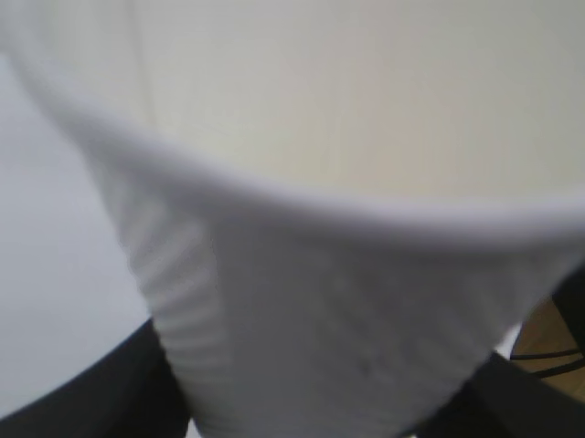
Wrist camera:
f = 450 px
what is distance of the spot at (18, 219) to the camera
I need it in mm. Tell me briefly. 327 mm.
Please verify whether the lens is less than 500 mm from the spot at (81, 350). Yes.
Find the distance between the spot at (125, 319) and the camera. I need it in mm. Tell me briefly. I'd say 268 mm.
